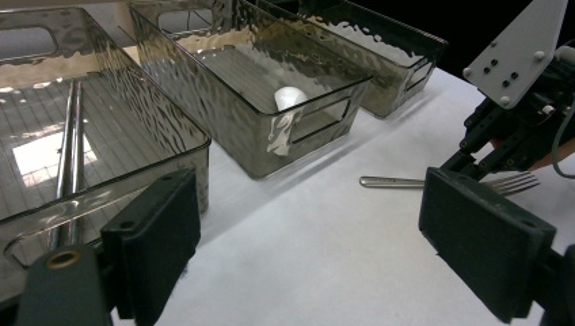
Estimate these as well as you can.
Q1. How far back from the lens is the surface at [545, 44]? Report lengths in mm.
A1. 198

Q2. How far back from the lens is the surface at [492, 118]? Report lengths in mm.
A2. 279

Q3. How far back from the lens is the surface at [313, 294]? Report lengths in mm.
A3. 213

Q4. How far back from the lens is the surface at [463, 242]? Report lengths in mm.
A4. 76

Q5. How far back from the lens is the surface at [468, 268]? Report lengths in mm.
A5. 75

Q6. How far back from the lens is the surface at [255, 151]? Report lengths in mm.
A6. 256

